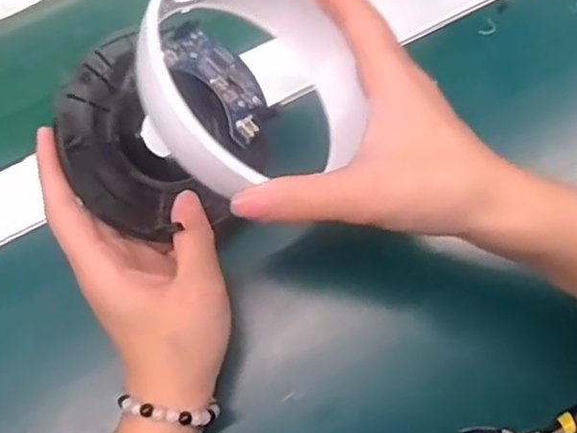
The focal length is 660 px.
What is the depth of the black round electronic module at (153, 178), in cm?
33.1
